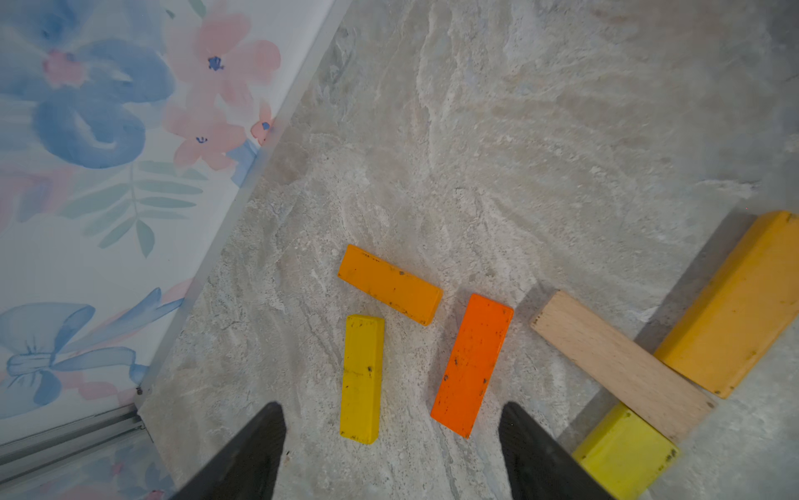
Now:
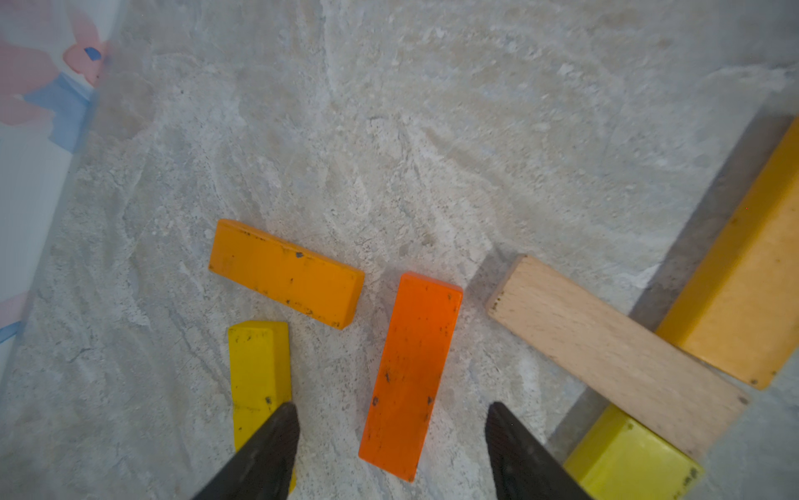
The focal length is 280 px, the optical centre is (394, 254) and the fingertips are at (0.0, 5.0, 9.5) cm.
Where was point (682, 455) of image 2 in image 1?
[665, 439]
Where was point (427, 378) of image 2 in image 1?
[484, 366]
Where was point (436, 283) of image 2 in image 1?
[495, 302]
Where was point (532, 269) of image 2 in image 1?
[563, 299]
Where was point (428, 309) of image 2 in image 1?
[488, 318]
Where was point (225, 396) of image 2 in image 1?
[332, 366]
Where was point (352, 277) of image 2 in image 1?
[436, 292]
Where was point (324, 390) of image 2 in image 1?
[405, 369]
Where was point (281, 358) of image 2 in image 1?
[380, 342]
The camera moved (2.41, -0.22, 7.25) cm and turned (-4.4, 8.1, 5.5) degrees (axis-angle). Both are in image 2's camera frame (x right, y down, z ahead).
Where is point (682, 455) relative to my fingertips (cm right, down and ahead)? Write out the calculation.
In image 1: (665, 439)
Lens distortion: small
Corrected for the turn = (665, 439) rotated by (4.4, -8.1, -5.5) degrees = (601, 370)
Disparity in y = 370 - 455 = -85 px
Pixels from centre = 370 - 254 = 116 px
Depth = (focal length * move down - pixels from centre * move ahead) / disparity = (280 * (-0.22) - 116 * 7.25) / (-85) = (-61.6 - 841) / (-85) = -902.6 / (-85) = 10.6 cm
Right of the camera ~ 11.0 cm
Down from the camera ~ 7.2 cm
From the fingertips = (right, down, depth) - fingertips = (11.0, 7.2, 10.6) - (0.0, 5.0, 9.5) = (11.0, 2.2, 1.1) cm
Between the fingers? no
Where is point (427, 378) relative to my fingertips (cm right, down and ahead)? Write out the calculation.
In image 1: (484, 366)
Lens distortion: small, but non-square pixels can throw off triangulation
Depth ~ 12.7 cm
Right of the camera ~ 1.5 cm
Down from the camera ~ 5.3 cm
From the fingertips = (right, down, depth) - fingertips = (1.5, 5.3, 12.7) - (0.0, 5.0, 9.5) = (1.5, 0.3, 3.2) cm
Between the fingers? no
